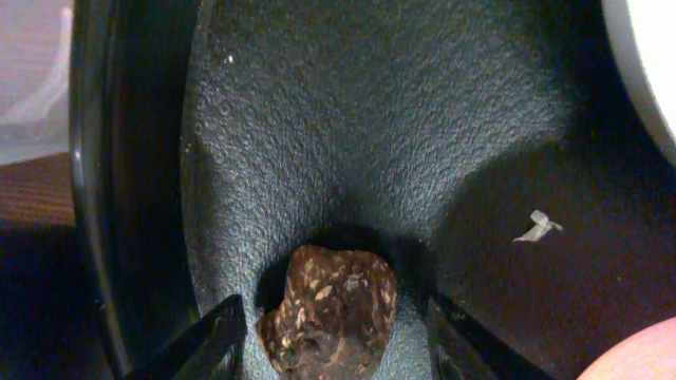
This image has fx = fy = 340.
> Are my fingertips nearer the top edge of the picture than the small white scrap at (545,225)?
no
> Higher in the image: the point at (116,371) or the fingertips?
the fingertips
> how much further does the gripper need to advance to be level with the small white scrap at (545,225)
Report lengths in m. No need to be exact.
0.01
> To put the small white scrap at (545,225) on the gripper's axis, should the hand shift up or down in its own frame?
up
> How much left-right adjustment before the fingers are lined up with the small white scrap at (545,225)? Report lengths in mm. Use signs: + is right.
58
